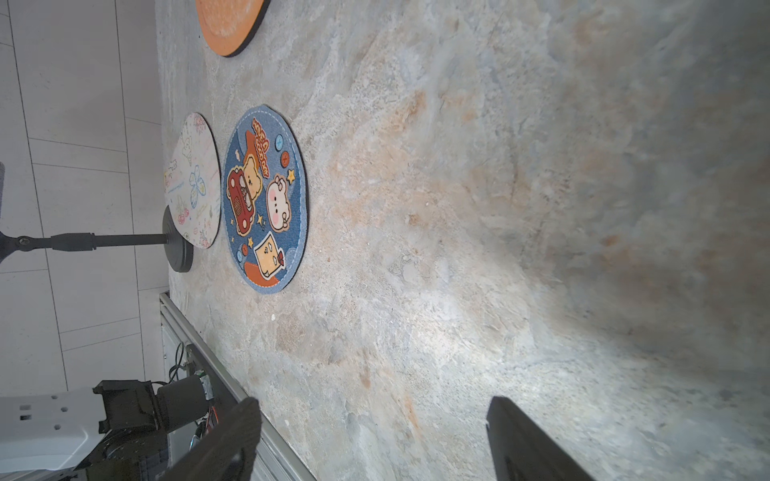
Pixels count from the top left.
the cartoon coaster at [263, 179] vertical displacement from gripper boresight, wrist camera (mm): up by 23
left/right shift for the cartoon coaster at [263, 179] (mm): left by 121
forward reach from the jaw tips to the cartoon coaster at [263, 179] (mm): 224
